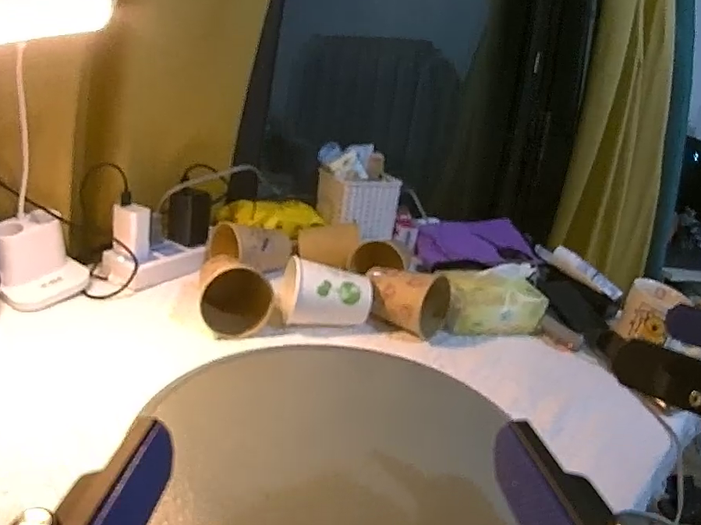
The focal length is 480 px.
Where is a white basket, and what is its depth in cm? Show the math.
Position in the image: (369, 204)
Opposite edges: (317, 201), (397, 210)
Span in pixels = √((397 − 317)² + (210 − 201)²) = 81 px
Actual span ≈ 11.8 cm
Depth = focal length × actual span / span in pixels = 480 × 11.8 / 81 = 69.9 cm
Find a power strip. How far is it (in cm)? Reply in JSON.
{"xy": [170, 260], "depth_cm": 54.0}
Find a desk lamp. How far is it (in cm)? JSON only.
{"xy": [36, 267], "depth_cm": 45.3}
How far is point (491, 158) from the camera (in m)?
1.231
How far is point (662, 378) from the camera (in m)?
0.136
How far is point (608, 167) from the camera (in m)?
1.037
